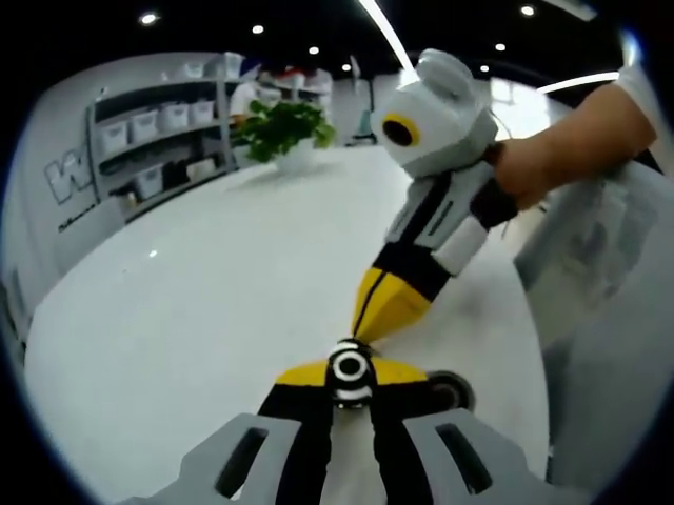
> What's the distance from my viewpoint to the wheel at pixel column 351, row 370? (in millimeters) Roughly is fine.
121
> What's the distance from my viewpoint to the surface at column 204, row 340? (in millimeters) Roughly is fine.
160
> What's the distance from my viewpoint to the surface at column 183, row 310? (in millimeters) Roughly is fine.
192
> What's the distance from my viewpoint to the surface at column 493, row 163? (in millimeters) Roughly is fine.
116
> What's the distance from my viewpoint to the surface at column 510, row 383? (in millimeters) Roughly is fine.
106
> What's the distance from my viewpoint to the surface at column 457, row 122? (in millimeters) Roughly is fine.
97
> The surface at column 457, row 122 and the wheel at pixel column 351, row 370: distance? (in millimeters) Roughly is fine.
157
